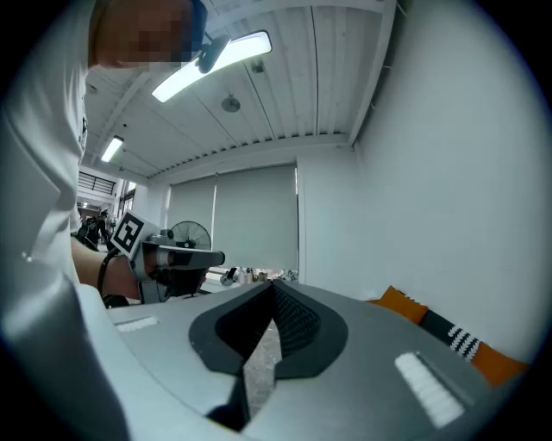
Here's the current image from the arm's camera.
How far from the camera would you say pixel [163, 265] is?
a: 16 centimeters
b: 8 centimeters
a
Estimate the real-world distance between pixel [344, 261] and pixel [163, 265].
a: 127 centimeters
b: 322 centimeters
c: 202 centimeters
c
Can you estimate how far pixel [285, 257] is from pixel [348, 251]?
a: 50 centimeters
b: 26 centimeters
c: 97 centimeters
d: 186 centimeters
c
